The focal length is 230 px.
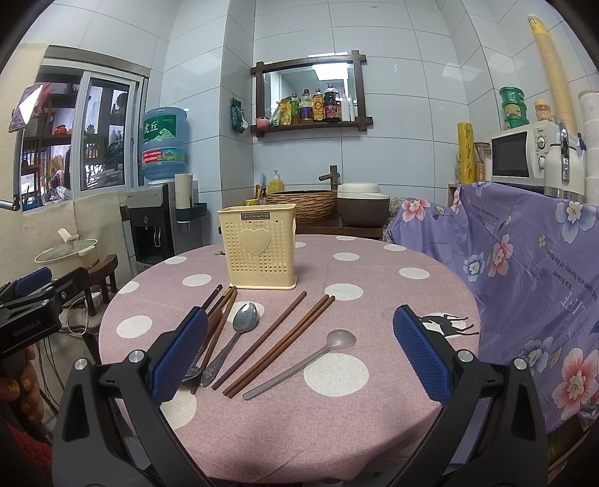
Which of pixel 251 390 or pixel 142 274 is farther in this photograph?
pixel 142 274

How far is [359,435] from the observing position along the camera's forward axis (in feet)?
0.461

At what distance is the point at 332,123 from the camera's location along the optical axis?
1.219m

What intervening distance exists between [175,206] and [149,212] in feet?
0.476

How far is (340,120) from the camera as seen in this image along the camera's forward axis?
1.204m

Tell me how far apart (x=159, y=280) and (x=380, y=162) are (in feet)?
4.271

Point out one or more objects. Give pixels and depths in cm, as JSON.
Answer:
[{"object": "holder", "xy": [258, 247], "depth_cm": 41.5}, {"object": "polka-dot desk", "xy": [374, 412], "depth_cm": 16.3}]

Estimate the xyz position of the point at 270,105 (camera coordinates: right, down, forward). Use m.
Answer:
(-0.205, -0.925, 1.362)

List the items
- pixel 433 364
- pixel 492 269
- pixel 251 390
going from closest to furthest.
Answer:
pixel 433 364 → pixel 251 390 → pixel 492 269

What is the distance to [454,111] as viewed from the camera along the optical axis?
106.3 centimetres

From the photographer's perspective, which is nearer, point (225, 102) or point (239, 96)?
point (225, 102)

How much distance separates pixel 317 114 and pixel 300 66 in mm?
423

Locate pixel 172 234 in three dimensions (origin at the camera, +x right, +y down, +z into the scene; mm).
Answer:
(-622, -36, 1002)

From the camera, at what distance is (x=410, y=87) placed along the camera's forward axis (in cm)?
110.0

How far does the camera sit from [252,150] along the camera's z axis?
1.449 metres

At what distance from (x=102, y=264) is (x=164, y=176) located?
63.9 cm

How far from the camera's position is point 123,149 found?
96.0 cm

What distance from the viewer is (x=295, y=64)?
118.5cm
